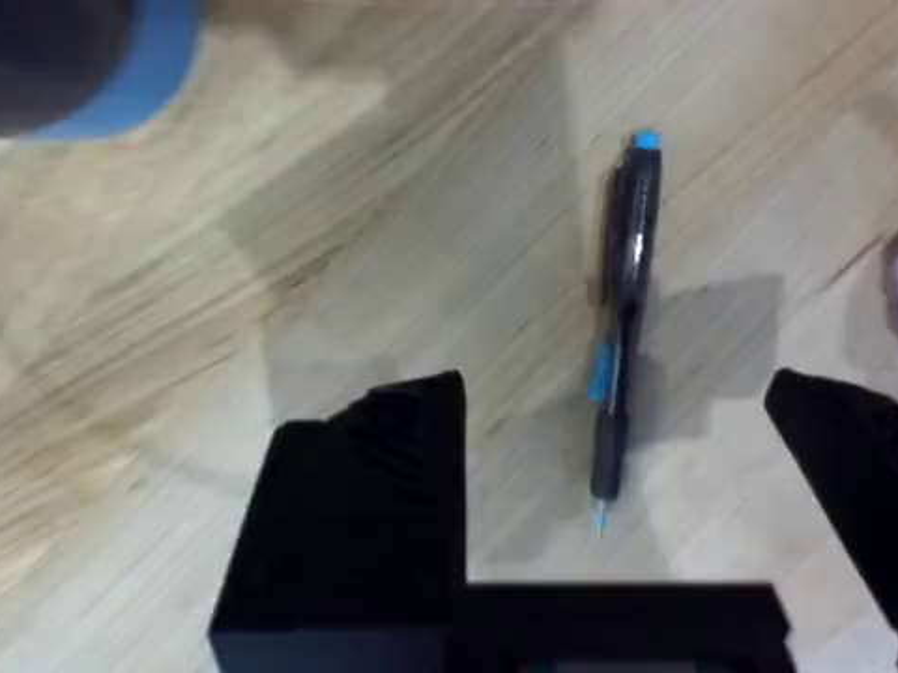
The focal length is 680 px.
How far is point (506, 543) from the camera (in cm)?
26.6
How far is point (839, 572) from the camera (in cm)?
29.3
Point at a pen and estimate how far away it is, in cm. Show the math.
Location: (622, 318)
Edges: (600, 530), (638, 130)
Size in pixels = sqrt((638 - 600)^2 + (530 - 130)^2) = 402 px
Actual size ≈ 15.0 cm
Distance = focal length * actual size / size in pixels = 680 * 15.0 / 402 = 25.4 cm
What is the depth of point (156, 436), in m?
0.23
